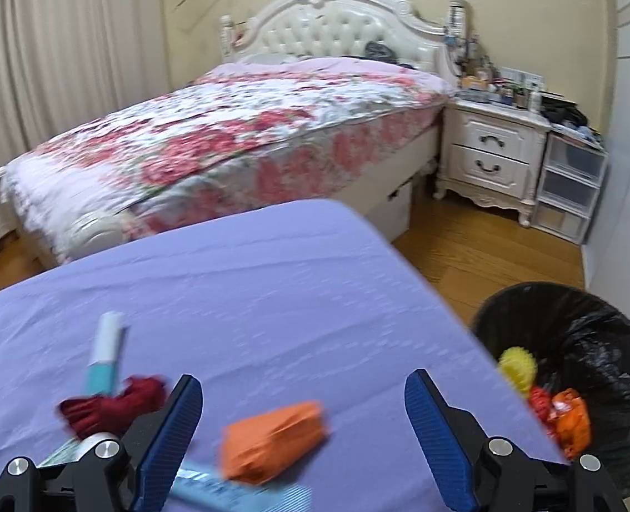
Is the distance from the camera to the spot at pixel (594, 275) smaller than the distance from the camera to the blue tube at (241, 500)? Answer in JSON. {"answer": false}
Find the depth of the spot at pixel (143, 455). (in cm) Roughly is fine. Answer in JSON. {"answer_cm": 6}
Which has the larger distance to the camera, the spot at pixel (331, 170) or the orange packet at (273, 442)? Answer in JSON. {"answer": "spot at pixel (331, 170)"}
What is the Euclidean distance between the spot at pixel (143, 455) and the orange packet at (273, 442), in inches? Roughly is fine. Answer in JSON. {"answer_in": 3}
